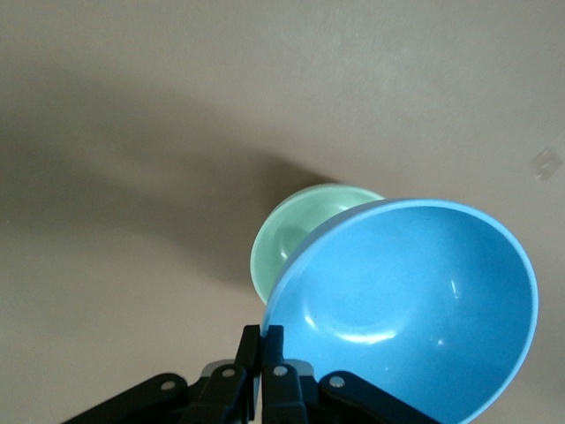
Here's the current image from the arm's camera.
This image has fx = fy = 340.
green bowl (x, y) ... 287,243
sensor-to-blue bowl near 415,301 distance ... 193 mm.
